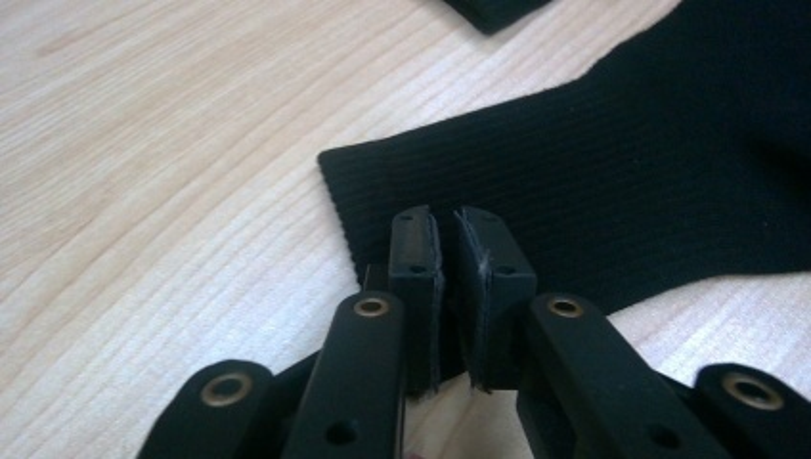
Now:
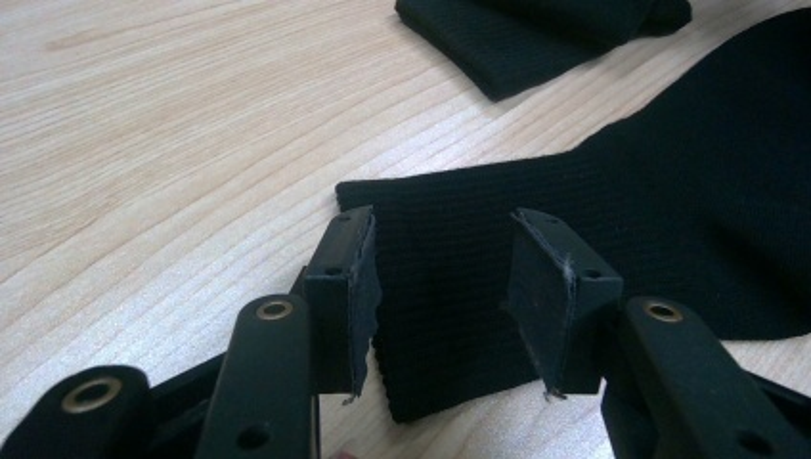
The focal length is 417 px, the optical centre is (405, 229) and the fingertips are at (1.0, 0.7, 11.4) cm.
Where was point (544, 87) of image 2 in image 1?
[545, 9]
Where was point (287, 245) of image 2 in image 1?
[275, 220]
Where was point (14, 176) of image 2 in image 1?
[20, 184]
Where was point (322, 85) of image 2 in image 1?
[302, 47]
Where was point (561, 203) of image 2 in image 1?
[569, 140]
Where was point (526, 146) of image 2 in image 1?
[528, 79]
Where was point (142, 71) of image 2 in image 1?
[126, 62]
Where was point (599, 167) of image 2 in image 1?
[612, 93]
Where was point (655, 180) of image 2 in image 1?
[681, 99]
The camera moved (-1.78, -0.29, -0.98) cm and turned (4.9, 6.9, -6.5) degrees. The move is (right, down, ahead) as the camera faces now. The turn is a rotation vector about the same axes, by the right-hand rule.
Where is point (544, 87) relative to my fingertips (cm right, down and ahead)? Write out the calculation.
In image 1: (545, 9)
Lens distortion: small
With the camera's turn undone = (545, 9) rotated by (-4.9, -6.9, 6.5) degrees = (507, 72)
Shift in x = 507 - 544 = -37 px
Pixels from centre = 507 - 405 = 102 px
Depth = (focal length * move right - pixels from centre * move ahead) / shift = (417 * (-1.78) - 102 * (-0.98)) / (-37) = (-742.26 - (-99.96)) / (-37) = -642.3 / (-37) = 17.4 cm
Right of the camera = (x - centre x) * depth / focal length = (544 - 405) * 17.4 / 417 = 5.8 cm
Down from the camera = (y - centre y) * depth / focal length = (87 - 229) * 17.4 / 417 = -5.9 cm
From the fingertips = (right, down, depth) - fingertips = (5.8, -5.9, 17.4) - (1.0, 0.7, 11.4) = (4.8, -6.6, 6.0) cm
If I closed now, would that point be between the fingertips? no
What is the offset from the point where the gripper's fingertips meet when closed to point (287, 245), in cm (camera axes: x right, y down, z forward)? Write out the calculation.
In image 1: (275, 220)
Lens distortion: small
With the camera's turn undone = (275, 220) rotated by (-4.9, -6.9, 6.5) degrees = (217, 238)
Shift in x = 217 - 287 = -70 px
Pixels from centre = 217 - 405 = -188 px
Depth = (focal length * move right - pixels from centre * move ahead) / shift = (417 * (-1.78) - (-188) * (-0.98)) / (-70) = (-742.26 - 184.24) / (-70) = -926.5 / (-70) = 13.2 cm
Right of the camera = (x - centre x) * depth / focal length = (287 - 405) * 13.2 / 417 = -3.7 cm
Down from the camera = (y - centre y) * depth / focal length = (245 - 229) * 13.2 / 417 = 0.5 cm
From the fingertips = (right, down, depth) - fingertips = (-3.7, 0.5, 13.2) - (1.0, 0.7, 11.4) = (-4.7, -0.2, 1.8) cm
If I closed now, would that point be between the fingertips? no
